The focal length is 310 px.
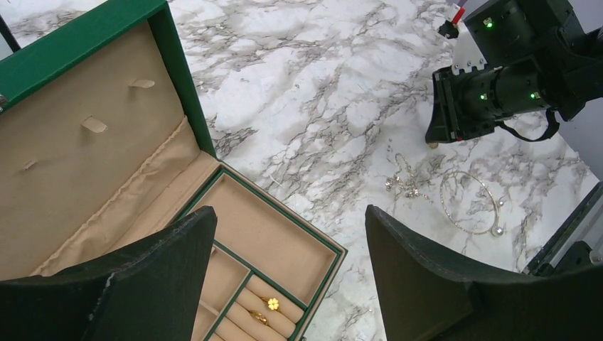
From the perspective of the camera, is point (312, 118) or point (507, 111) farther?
point (312, 118)

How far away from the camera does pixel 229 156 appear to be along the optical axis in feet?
1.29

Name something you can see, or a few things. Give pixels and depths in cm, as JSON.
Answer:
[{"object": "box", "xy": [181, 78], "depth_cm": 23.6}]

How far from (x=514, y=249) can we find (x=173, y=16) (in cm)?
62.6

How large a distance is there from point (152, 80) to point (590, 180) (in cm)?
76.3

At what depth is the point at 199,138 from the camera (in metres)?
0.31

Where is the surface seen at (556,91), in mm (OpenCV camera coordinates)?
(244, -80, 295)

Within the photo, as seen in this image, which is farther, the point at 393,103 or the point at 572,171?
the point at 572,171

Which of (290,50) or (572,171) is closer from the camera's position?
(290,50)

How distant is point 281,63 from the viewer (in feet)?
1.56

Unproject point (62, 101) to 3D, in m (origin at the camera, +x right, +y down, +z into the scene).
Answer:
(-0.138, -0.041, 0.173)

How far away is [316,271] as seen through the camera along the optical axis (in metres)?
0.33

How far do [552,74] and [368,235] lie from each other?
0.28 m

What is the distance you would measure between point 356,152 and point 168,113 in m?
0.28

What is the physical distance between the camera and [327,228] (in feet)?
1.30

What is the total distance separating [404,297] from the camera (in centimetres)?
9.4

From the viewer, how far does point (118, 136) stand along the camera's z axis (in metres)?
0.22

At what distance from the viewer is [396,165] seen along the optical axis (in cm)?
46.6
